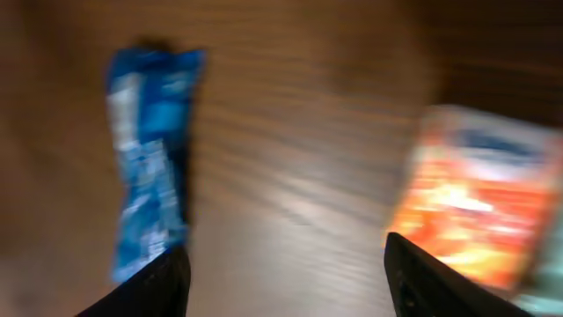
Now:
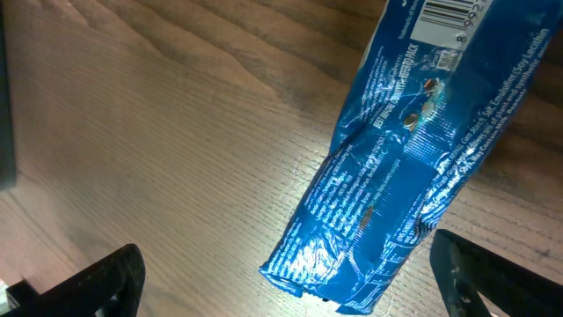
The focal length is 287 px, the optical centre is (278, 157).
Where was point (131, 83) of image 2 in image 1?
[35, 171]
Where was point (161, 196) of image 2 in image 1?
[71, 244]
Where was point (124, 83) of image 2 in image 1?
[31, 171]
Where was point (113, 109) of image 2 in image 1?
[28, 190]
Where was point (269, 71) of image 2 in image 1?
[105, 155]
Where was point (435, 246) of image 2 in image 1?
on the gripper
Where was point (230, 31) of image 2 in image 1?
[81, 135]
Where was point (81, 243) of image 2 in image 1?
[25, 297]
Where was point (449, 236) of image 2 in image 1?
on the gripper
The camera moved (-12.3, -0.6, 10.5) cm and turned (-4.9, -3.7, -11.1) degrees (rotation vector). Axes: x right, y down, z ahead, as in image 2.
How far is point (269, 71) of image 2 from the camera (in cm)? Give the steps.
Match in image 1: (105, 155)
Lens distortion: small
Without the rotation = (105, 155) rotated by (4.9, 3.7, 11.1) degrees = (134, 100)
Disparity in x = 134 - 269 = -135 px
Pixels from centre = 134 - 278 = -144 px
Depth = (focal length · move right - pixels from centre · move ahead) / disparity = (287 · (-12.3) - (-144) · 10.5) / (-135) = (-3530.1 - (-1512)) / (-135) = -2018.1 / (-135) = 14.9 cm
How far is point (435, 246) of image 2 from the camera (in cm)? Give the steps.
Match in image 1: it moves with the camera, so can't triangulate
Depth ≈ 9.2 cm
